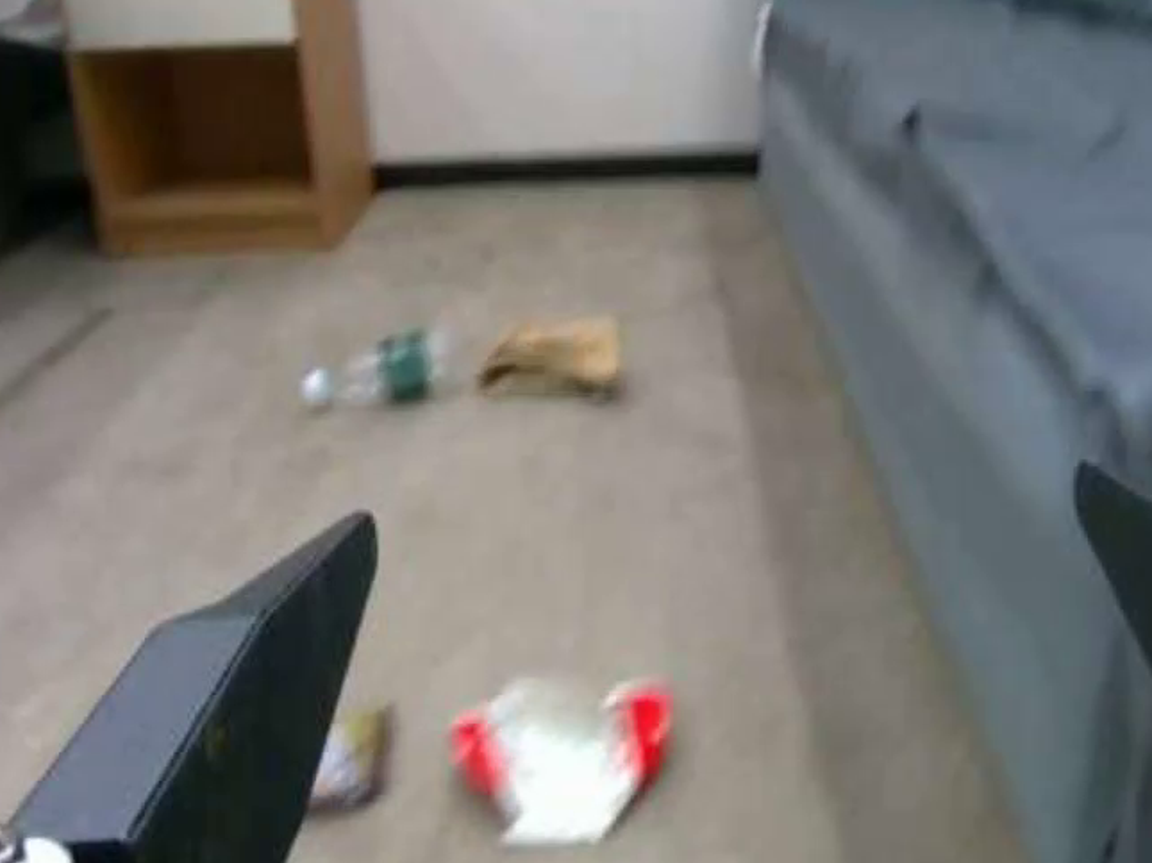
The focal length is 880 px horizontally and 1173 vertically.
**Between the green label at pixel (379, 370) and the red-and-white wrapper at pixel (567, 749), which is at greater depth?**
green label

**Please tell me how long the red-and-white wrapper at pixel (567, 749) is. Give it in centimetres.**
14.6

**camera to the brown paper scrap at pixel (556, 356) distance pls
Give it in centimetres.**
111.2

